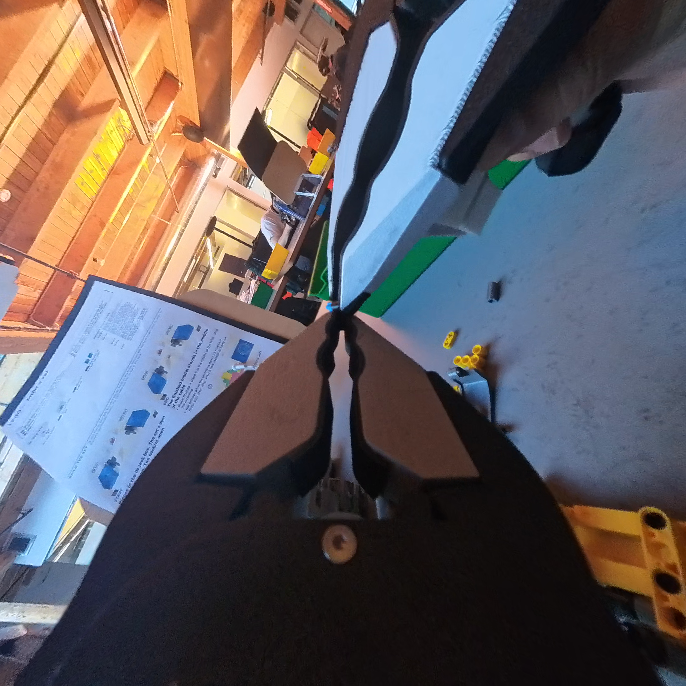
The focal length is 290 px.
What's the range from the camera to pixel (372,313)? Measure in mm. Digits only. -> 390
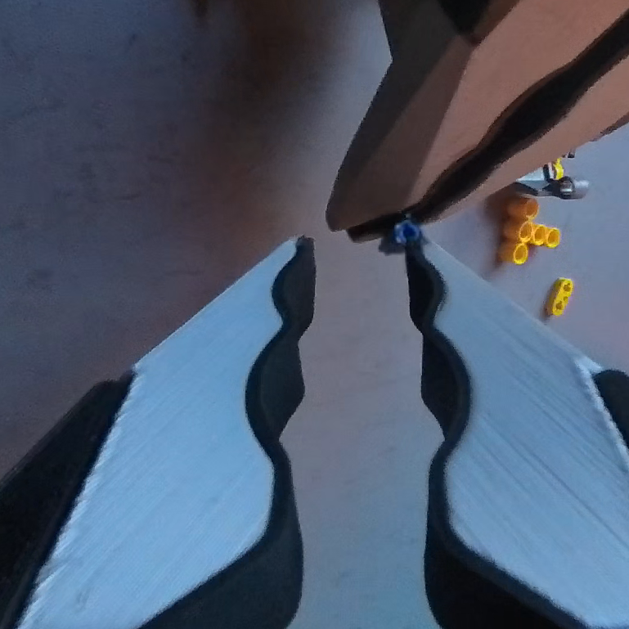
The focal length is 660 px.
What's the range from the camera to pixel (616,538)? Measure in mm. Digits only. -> 70
